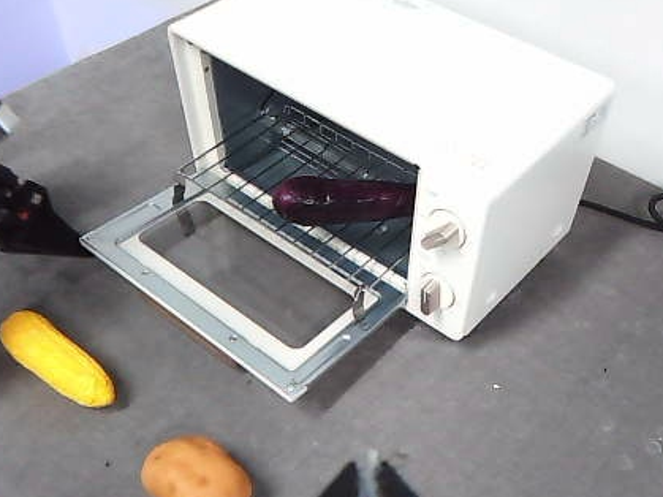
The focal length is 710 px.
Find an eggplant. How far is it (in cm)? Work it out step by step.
Position in the image: (306, 200)
Edge pixels: (343, 179), (343, 222)
Span in pixels = 222 − 179 = 43 px
True span ≈ 3.9 cm
Depth = focal length × true span ÷ span in pixels = 710 × 3.9 ÷ 43 = 64.4 cm
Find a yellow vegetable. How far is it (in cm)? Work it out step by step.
Position in the image: (29, 336)
Edge pixels: (43, 379), (74, 343)
Span in pixels = √((74 − 43)² + (379 − 343)²) = 48 px
True span ≈ 4.1 cm
Depth = focal length × true span ÷ span in pixels = 710 × 4.1 ÷ 48 = 60.6 cm
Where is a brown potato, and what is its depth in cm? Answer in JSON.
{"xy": [190, 474], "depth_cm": 54.9}
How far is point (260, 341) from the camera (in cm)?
64.3
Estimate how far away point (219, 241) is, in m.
0.782
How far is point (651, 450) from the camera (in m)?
0.638
